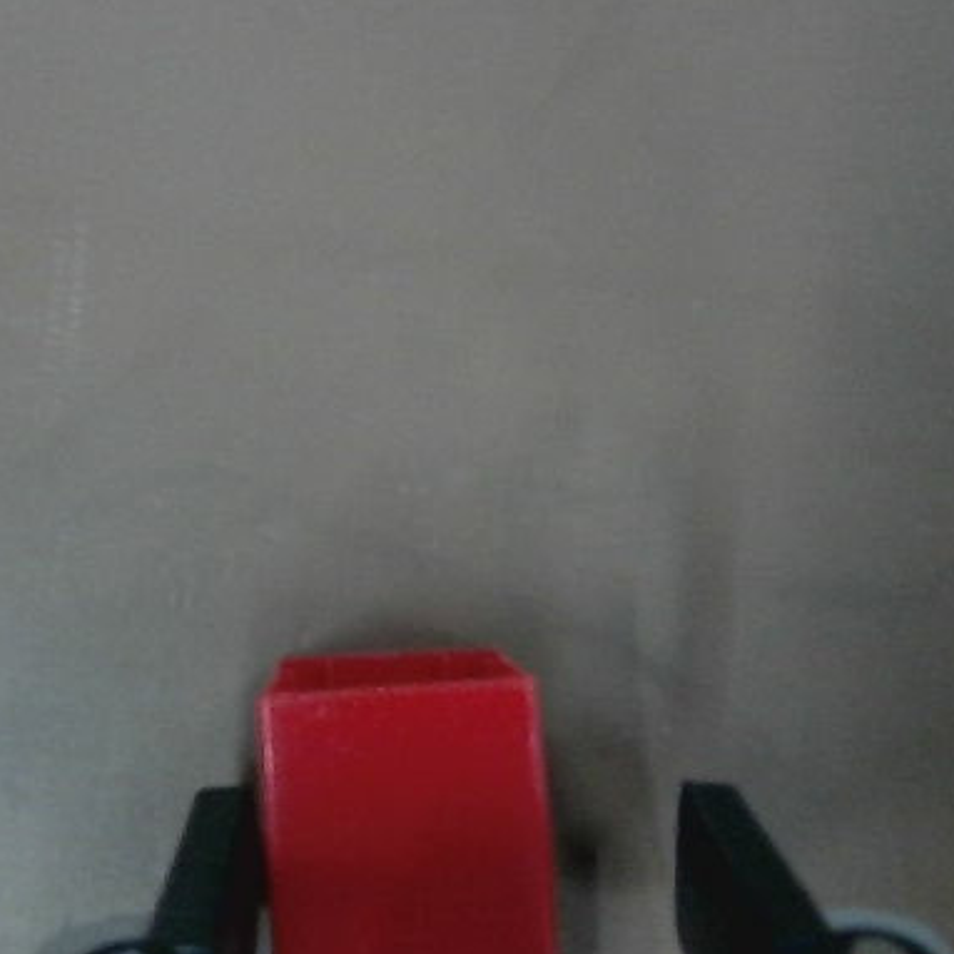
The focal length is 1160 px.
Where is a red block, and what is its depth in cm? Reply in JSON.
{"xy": [404, 758], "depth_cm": 12.6}
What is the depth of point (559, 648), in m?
0.161
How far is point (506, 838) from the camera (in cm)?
12.6
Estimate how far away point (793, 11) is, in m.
0.168
